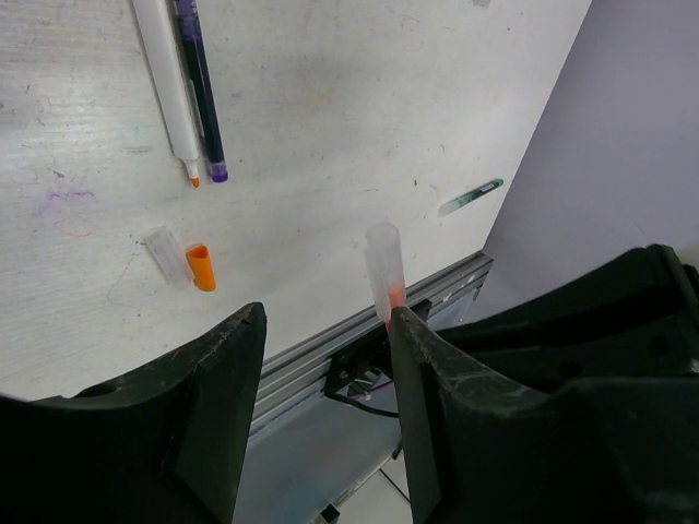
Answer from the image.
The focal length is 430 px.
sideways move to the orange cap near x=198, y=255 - Left by 0.083 meters
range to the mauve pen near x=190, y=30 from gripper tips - 0.144 meters
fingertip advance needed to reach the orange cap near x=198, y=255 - 0.089 meters
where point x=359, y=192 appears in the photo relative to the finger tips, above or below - Above
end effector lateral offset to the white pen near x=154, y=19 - Left by 0.074 meters
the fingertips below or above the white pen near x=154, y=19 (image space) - Below
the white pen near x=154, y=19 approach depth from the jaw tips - 0.110 meters
